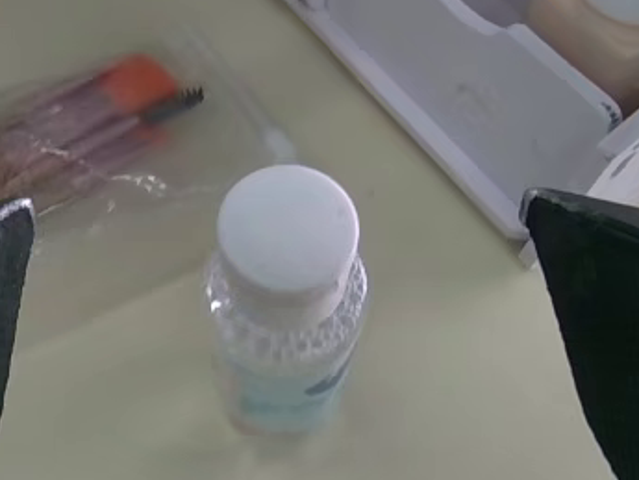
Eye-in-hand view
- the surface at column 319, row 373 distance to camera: 0.151 m
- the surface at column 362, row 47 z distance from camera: 0.249 m
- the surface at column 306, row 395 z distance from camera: 0.165 m
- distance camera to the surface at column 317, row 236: 0.122 m
